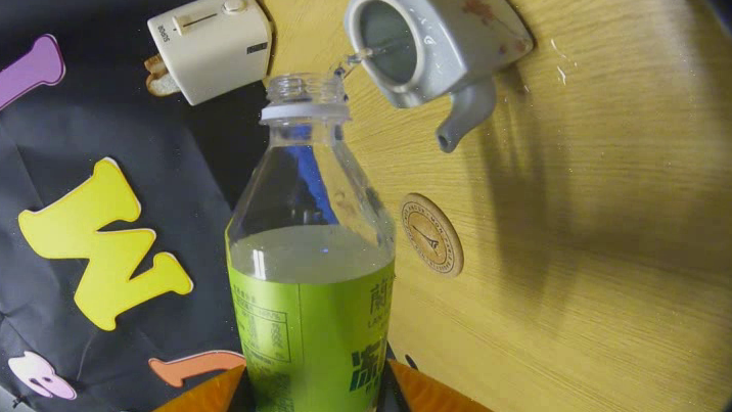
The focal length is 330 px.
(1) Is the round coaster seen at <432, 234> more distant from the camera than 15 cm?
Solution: yes
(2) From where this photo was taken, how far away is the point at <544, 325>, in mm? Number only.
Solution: 225
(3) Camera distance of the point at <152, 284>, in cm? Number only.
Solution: 55.0
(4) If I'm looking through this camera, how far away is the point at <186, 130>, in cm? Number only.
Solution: 53.9
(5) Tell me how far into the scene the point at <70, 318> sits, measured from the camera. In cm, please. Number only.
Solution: 48.4
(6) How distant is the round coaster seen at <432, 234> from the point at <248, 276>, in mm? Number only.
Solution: 266
